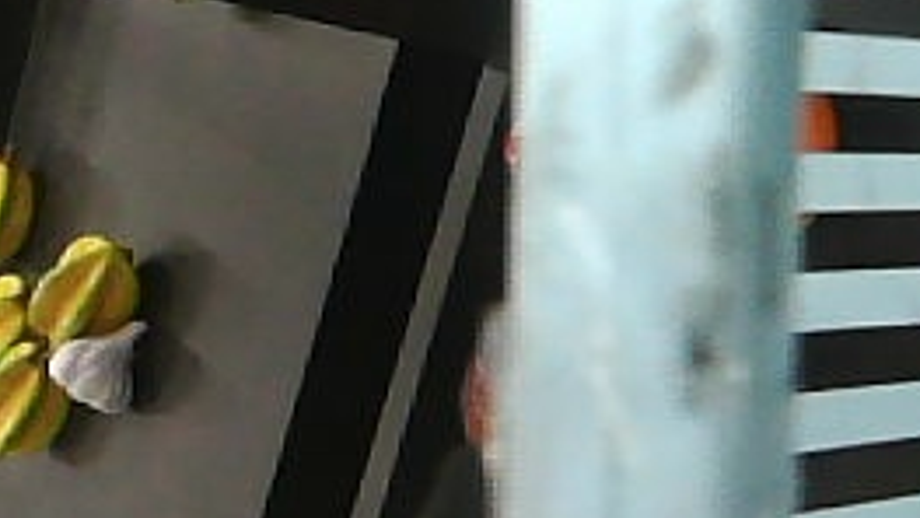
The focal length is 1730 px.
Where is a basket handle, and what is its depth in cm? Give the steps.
Location: (645, 61)
Edge pixels: (512, 194), (795, 202)
Span in the image = √((795 - 512)² + (202 - 194)²) = 283 px
Real span ≈ 1.3 cm
Distance = focal length · real span / span in the image = 1730 · 1.3 / 283 = 7.9 cm
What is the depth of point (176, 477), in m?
1.147
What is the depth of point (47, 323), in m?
1.231
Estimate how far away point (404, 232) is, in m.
0.923
